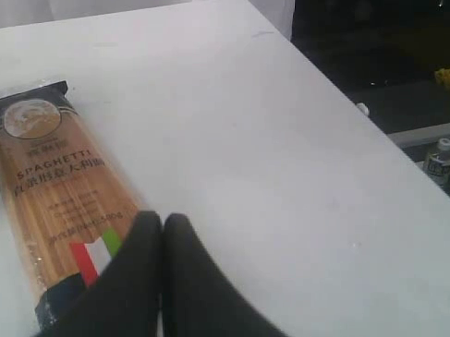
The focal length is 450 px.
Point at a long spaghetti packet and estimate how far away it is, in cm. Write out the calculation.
Pixel: (71, 209)
Endpoints: (9, 216), (119, 179)
Size in the image = sqrt((119 - 9)^2 + (216 - 179)^2) = 116 px
Actual size ≈ 8.5 cm
Distance from the camera = focal length * actual size / size in the image = 450 * 8.5 / 116 = 33.0 cm
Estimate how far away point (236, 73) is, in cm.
52.3
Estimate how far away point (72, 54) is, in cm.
59.6
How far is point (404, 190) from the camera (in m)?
0.351
